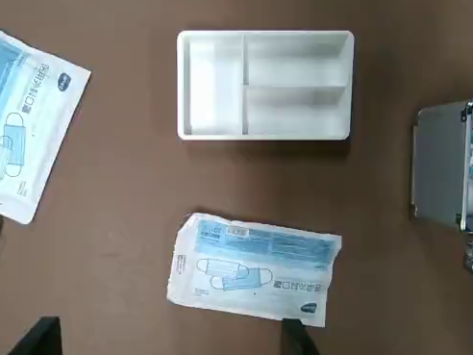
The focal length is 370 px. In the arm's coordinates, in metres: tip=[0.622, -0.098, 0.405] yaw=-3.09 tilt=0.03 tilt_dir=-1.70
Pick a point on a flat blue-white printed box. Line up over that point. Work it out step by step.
Flat blue-white printed box: at (256, 268)
Going straight down, the gripper lands at: (190, 209)
Error right in the picture ≈ 0.097 m
Error up in the picture ≈ -0.088 m
Picture right, in the arm's axes = (cos(yaw), sin(yaw)) = (cos(-3.09), sin(-3.09)) = (-0.999, -0.052)
Picture up, in the arm's axes = (-sin(yaw), cos(yaw)) = (0.052, -0.999)
Move = error right * picture right + error up * picture up = 0.097 * (-0.999, -0.052) + (-0.088) * (0.052, -0.999) = (-0.101, 0.083) m
Target = tip + move = (0.622, -0.098) + (-0.101, 0.083) = (0.521, -0.015) m
Length of the move = sqrt((-0.101)^2 + 0.083^2) = 0.131 m
Lined up to begin with (within 0.02 m)? 0.131 >= 0.02, so no
